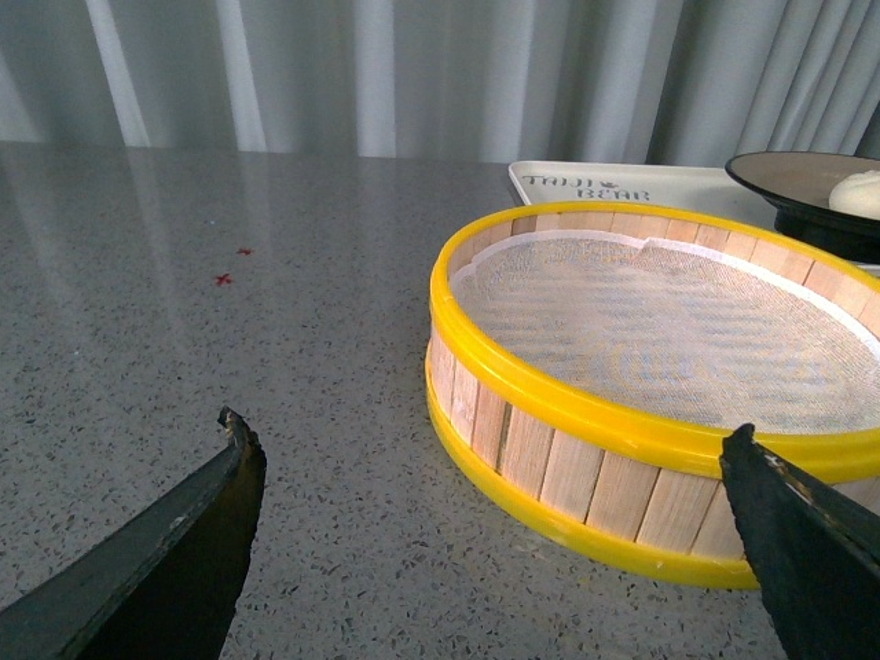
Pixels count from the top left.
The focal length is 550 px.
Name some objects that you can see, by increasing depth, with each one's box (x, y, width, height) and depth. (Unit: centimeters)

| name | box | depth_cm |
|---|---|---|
| round wooden drum | [426, 202, 454, 385] | 26.4 |
| white round object | [829, 170, 51, 50] | 41.6 |
| white tray | [509, 161, 267, 70] | 62.3 |

